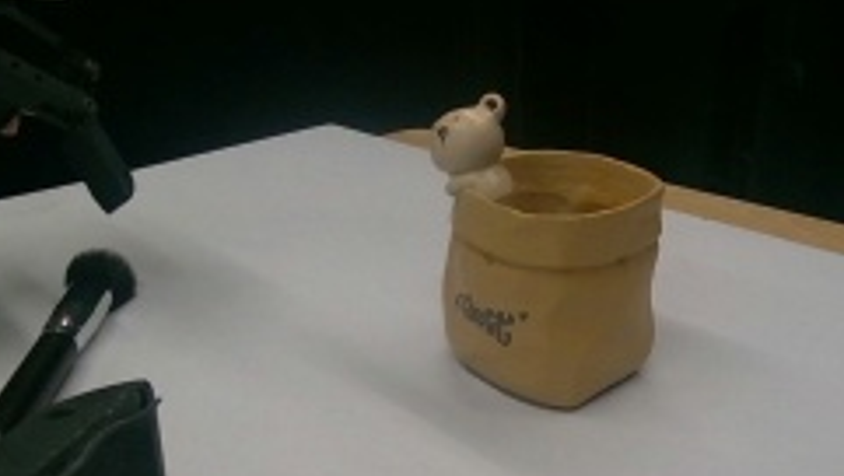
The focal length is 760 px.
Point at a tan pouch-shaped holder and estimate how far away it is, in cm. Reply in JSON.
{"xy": [555, 246], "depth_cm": 25.3}
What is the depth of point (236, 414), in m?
0.29
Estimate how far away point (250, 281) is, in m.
0.40
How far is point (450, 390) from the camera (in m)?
0.30
